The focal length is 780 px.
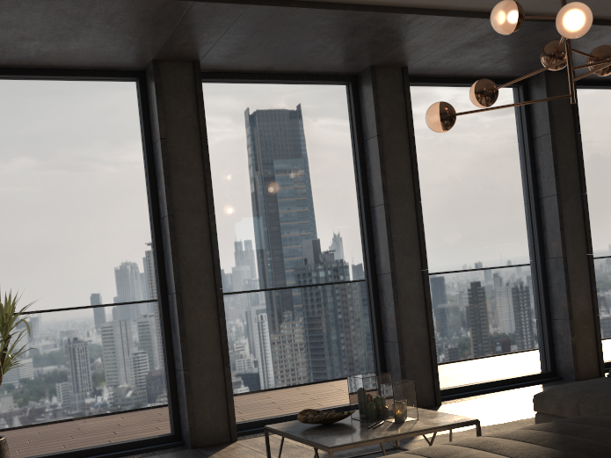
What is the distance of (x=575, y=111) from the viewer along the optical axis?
7764 mm

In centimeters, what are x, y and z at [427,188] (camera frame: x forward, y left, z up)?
(732, -114, 37)

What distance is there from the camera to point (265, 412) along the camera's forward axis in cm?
642

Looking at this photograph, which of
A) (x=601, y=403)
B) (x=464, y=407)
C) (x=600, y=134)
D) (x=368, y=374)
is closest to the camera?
(x=601, y=403)

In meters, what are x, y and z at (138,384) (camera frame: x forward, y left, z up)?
(6.03, 1.32, -1.23)

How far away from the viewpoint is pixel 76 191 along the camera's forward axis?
6.01 meters

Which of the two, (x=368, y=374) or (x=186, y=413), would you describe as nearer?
(x=368, y=374)

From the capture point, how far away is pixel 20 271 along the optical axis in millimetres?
5779

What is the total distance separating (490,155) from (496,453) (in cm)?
490

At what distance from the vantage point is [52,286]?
19.2ft

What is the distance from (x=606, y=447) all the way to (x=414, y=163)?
4125 mm

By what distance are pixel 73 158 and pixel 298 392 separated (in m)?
2.65

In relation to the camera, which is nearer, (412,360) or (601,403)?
(601,403)

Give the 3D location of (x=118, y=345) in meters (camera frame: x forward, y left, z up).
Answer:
(6.00, 1.46, -0.91)

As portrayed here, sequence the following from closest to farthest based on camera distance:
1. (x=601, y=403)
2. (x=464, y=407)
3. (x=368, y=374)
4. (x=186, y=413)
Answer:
(x=601, y=403)
(x=368, y=374)
(x=186, y=413)
(x=464, y=407)

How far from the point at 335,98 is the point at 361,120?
1.02 feet

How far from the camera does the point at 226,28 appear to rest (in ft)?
18.3

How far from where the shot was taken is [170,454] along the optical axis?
225 inches

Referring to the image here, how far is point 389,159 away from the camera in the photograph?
22.6 ft

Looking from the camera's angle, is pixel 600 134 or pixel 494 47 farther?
pixel 600 134

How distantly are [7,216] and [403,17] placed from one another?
3.26 m

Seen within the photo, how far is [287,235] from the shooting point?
263 inches

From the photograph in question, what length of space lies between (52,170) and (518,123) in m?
4.49
